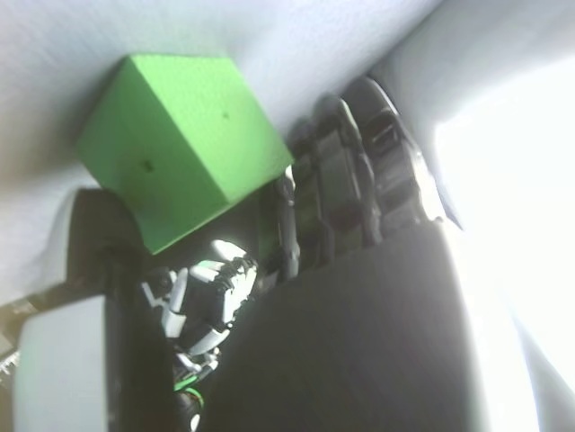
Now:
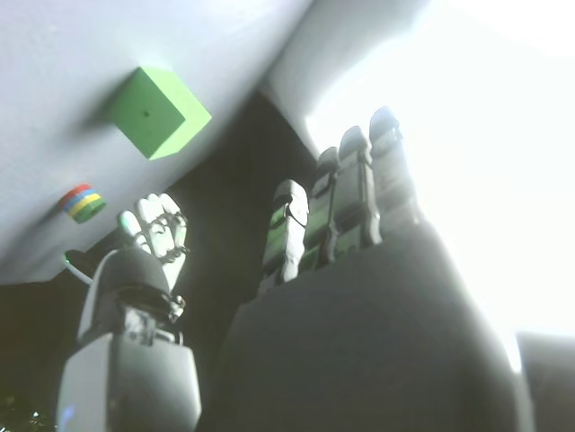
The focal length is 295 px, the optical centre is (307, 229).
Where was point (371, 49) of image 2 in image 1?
out of view
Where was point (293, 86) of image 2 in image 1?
[429, 75]
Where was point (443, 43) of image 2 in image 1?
out of view
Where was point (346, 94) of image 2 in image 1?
[527, 101]
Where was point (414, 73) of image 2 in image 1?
out of view
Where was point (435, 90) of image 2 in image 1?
out of view
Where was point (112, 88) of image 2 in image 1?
[79, 100]
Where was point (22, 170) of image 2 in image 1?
out of view
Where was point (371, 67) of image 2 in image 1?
out of view
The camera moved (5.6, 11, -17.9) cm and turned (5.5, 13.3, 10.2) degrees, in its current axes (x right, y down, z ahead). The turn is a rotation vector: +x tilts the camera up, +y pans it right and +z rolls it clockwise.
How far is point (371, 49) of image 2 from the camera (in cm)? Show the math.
In image 1: out of view, so can't triangulate
Depth ≈ 45.9 cm
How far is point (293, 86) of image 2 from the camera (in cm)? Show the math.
In image 1: (429, 75)
Lens distortion: small
With the camera's turn undone = (429, 75) rotated by (-5.5, -13.3, -10.2) degrees = (328, 105)
Shift in x = 328 − 293 = 35 px
Pixels from centre = 328 − 307 = 21 px
Depth = (focal length × move right − pixels from centre × move ahead) / shift = (295 × 5.6 − 21 × (-17.9)) / 35 = (1652 − (-375.9)) / 35 = 2027.9 / 35 = 57.9 cm
